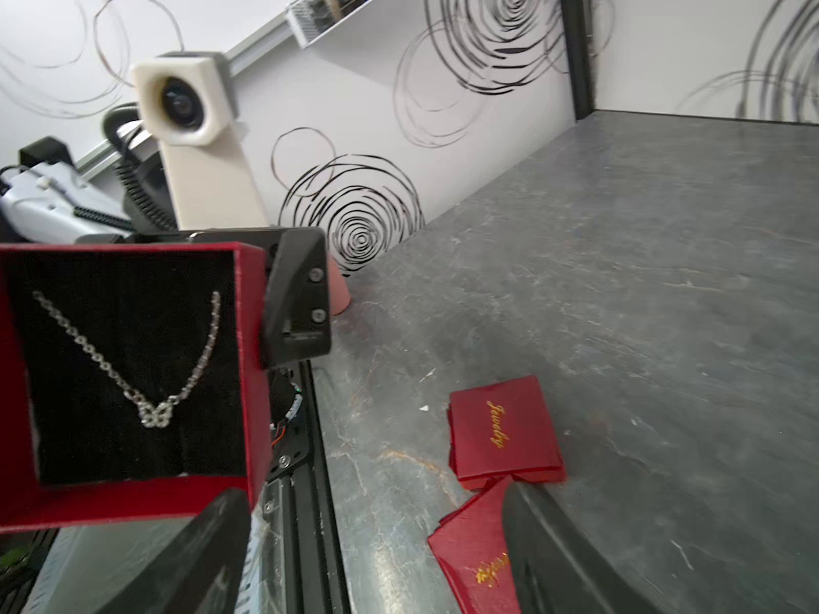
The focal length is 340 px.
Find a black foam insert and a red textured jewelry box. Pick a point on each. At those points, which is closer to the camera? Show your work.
Black foam insert: at (86, 451), depth ≈ 11.6 cm
Red textured jewelry box: at (468, 546), depth ≈ 25.9 cm
Compare the depths: 11.6 < 25.9
Closer: black foam insert
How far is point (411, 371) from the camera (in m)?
0.454
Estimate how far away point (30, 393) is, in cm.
11.1
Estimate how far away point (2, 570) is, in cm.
53.7
